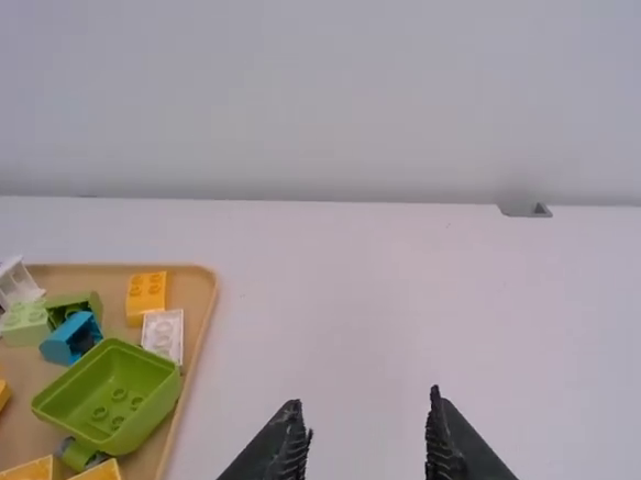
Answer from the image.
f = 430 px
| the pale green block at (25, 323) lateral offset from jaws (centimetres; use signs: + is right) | -27 |
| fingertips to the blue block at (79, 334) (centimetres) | 33 |
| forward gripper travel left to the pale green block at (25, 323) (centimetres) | 22 |
